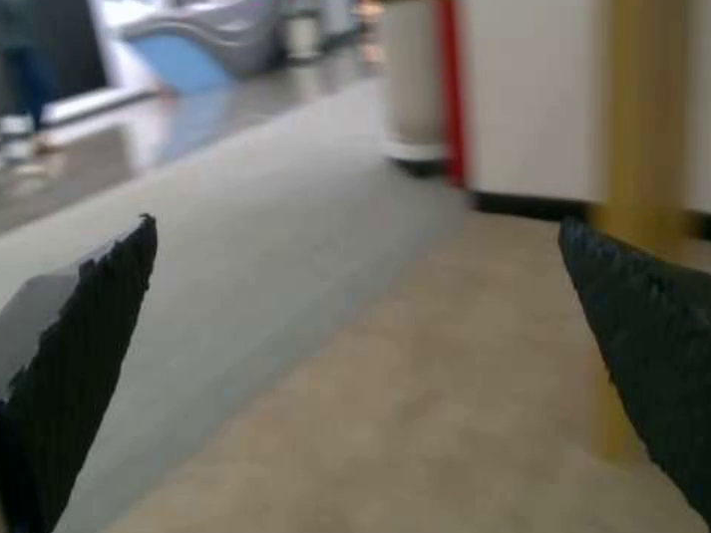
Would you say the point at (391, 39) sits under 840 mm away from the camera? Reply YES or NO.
NO
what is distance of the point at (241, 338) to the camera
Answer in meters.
~1.137 m
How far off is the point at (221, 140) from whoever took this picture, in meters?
~3.164 m
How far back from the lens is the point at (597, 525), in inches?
~24.7 in
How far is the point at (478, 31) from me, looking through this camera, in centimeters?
~129.7 cm
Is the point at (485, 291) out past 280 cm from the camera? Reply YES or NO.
NO
